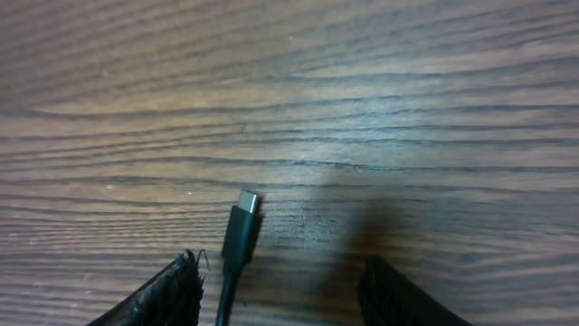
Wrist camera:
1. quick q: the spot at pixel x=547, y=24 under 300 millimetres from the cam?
yes
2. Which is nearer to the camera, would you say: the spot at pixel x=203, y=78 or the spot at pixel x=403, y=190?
spot at pixel x=403, y=190
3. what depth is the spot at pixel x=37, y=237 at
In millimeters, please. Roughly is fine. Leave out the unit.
141
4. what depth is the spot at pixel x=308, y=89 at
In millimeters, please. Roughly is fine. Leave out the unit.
124
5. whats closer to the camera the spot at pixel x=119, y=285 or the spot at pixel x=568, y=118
spot at pixel x=568, y=118
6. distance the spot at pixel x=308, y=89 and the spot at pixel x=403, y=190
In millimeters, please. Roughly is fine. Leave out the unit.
56
